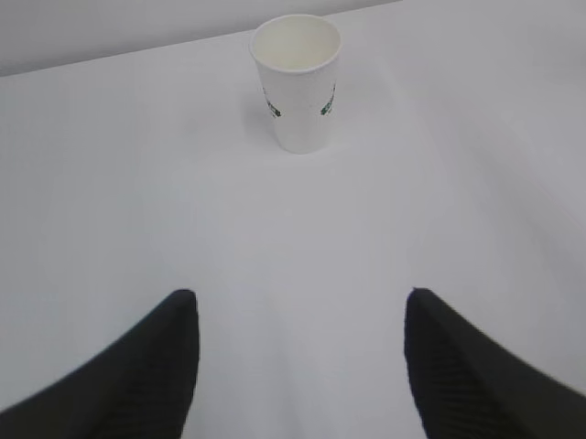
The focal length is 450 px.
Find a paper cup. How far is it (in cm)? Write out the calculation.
Pixel: (298, 81)
Endpoints: (264, 93), (336, 72)
Apparent size = sqrt((336 - 264)^2 + (93 - 72)^2) = 75 px
Physical size ≈ 7.1 cm
Depth = focal length * physical size / apparent size = 450 * 7.1 / 75 = 42.6 cm
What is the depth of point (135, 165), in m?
0.491
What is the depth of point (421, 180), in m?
0.448
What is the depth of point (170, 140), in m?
0.512
